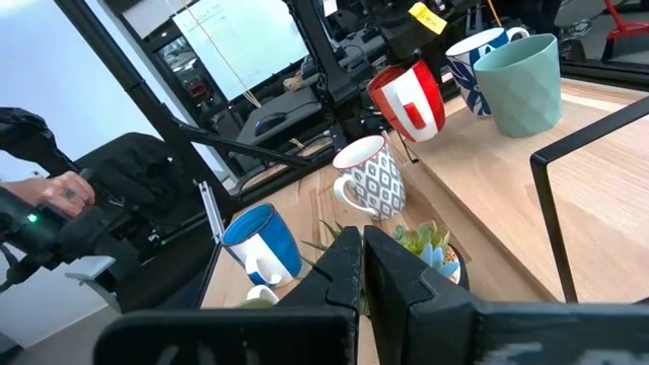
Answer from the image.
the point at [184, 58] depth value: 325.6cm
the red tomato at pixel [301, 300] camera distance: not in the image
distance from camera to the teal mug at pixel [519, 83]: 36.7cm
